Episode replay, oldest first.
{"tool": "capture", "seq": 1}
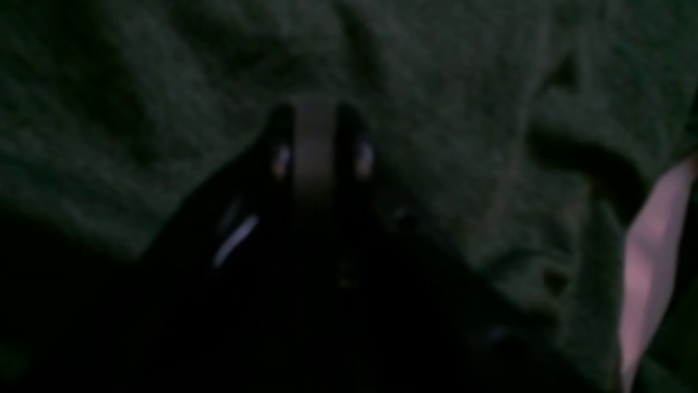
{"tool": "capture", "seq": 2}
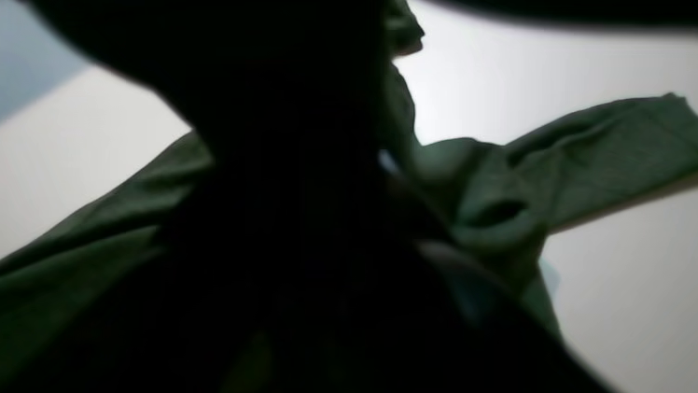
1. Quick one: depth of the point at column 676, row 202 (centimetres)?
25.6 cm
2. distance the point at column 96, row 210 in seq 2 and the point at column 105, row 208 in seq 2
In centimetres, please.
0.5 cm
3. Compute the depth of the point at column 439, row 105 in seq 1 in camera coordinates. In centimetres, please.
13.0 cm
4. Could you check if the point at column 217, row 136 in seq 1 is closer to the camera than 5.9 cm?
Nope
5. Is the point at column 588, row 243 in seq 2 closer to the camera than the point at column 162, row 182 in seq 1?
Nope
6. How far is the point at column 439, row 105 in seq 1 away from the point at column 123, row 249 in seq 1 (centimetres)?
8.2 cm
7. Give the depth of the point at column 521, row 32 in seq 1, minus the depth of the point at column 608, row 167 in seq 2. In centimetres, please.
-12.8 cm
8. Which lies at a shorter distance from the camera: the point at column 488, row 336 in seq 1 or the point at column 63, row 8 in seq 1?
The point at column 488, row 336 in seq 1
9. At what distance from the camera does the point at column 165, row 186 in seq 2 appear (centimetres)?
25.2 cm
